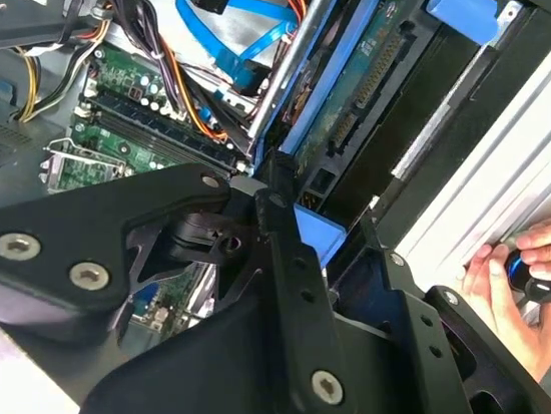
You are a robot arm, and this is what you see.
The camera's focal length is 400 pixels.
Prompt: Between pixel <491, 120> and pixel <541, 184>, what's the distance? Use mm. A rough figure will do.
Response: 256 millimeters

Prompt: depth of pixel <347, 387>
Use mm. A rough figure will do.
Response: 63 millimeters

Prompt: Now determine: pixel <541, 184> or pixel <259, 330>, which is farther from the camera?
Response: Pixel <541, 184>

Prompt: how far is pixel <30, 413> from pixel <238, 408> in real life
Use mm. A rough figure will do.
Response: 33 millimeters

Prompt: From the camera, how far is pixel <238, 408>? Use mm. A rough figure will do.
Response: 60 millimeters

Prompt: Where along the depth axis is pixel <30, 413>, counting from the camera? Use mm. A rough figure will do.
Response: 61 millimeters

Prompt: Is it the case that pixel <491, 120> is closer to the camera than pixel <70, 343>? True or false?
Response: False

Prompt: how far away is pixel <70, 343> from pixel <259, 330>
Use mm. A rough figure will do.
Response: 32 millimeters

